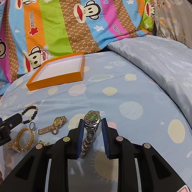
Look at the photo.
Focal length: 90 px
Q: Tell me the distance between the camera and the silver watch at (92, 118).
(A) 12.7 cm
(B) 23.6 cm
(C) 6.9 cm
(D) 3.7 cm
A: (A) 12.7 cm
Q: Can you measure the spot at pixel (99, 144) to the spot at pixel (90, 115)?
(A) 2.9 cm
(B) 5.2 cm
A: (B) 5.2 cm
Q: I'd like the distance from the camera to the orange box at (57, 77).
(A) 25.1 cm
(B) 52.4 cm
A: (A) 25.1 cm
